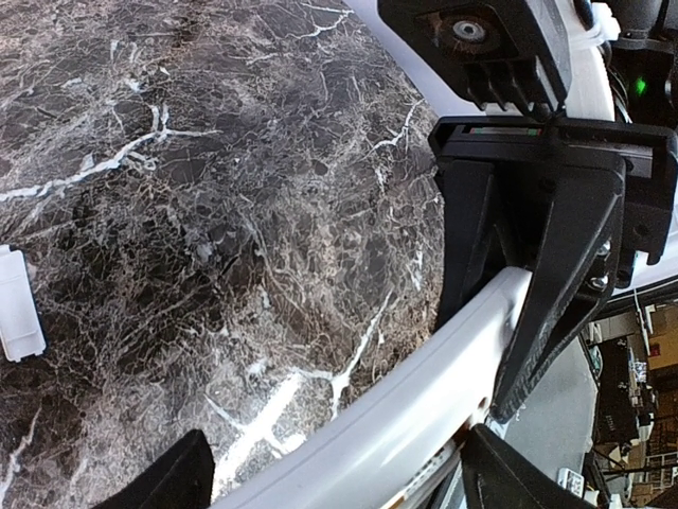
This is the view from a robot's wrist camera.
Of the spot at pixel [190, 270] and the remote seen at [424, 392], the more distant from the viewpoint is the spot at pixel [190, 270].
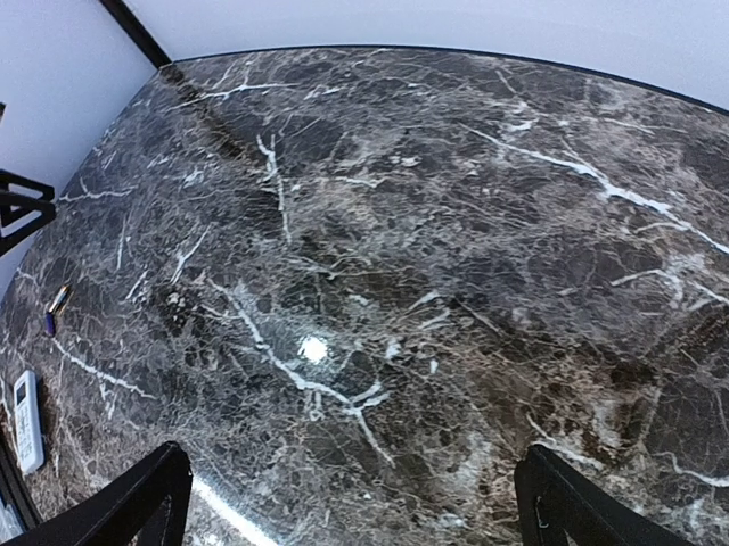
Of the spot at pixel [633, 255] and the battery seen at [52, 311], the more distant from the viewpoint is the battery seen at [52, 311].
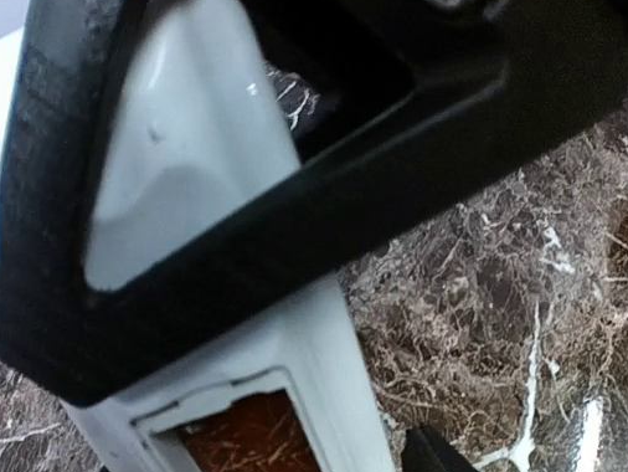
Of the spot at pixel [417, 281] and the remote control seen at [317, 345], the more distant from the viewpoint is the spot at pixel [417, 281].
